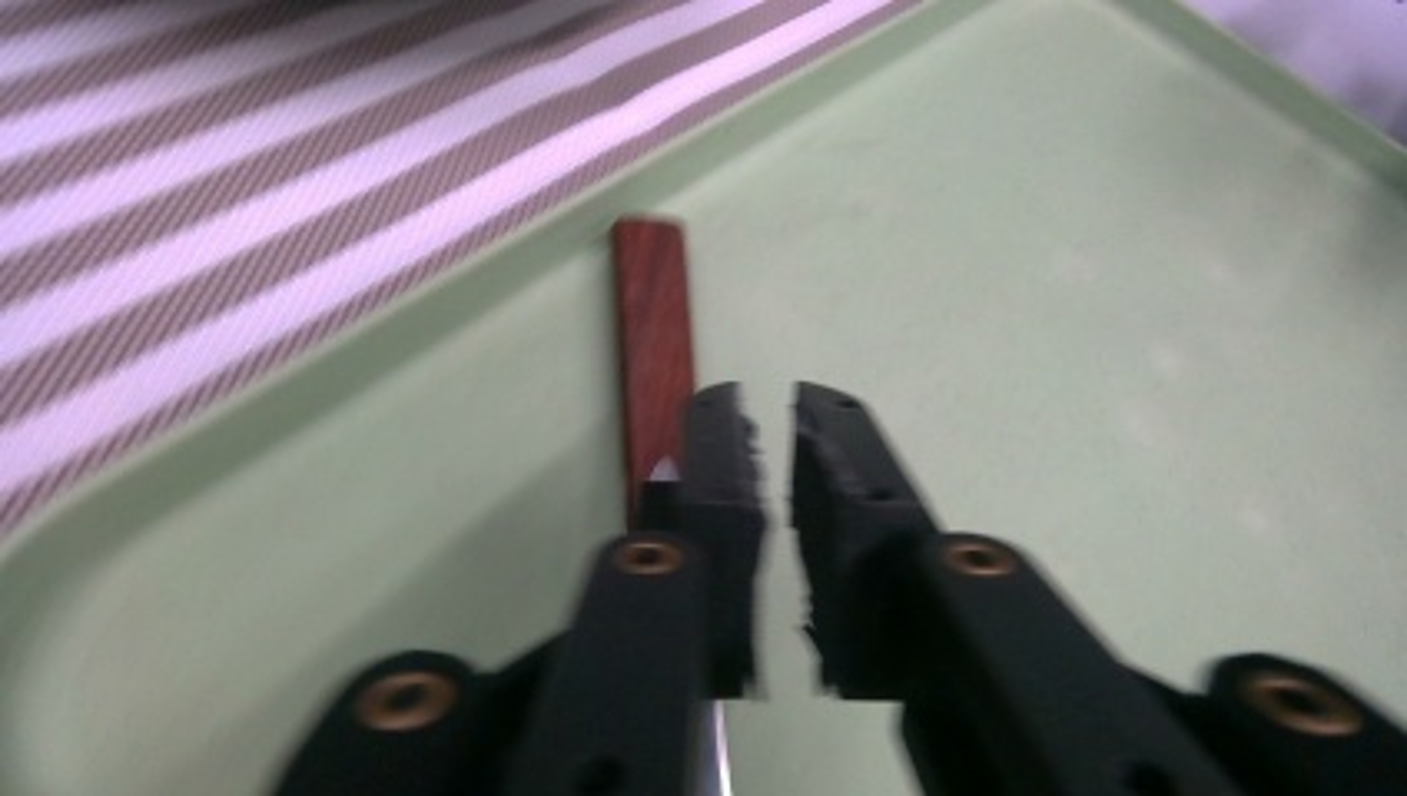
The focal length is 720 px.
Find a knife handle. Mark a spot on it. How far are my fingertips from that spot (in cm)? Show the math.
Where the fingertips would meet: at (765, 446), depth ≈ 11.4 cm
Knife handle: at (652, 333), depth ≈ 14.8 cm
Ahead = object depth - fingertip depth = 14.8 - 11.4 = 3.4 cm
Right of the fingertips ≈ -2.0 cm
Down from the fingertips ≈ -2.1 cm
Distance = √(ahead² + right² + down²) = √(3.4² + (-2.0)² + (-2.1)²) = 4.5 cm
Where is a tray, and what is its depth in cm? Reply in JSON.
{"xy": [1080, 250], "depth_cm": 20.1}
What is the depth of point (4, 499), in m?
0.117
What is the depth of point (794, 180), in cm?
18.8
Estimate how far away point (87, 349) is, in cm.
13.1
